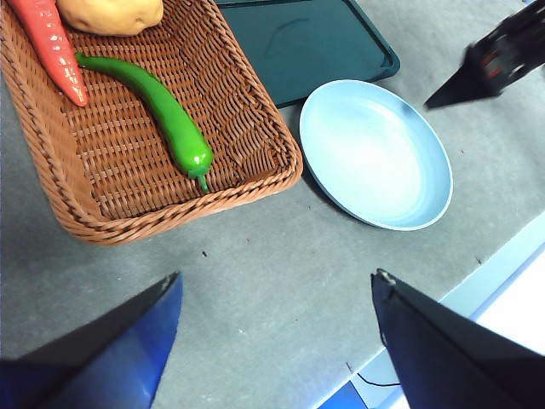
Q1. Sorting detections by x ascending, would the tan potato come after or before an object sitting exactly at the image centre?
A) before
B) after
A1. A

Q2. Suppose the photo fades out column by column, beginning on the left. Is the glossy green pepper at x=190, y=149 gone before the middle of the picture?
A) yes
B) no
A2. A

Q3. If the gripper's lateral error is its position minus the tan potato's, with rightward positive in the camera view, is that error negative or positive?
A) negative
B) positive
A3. B

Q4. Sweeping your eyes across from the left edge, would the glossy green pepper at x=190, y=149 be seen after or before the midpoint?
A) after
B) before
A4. B

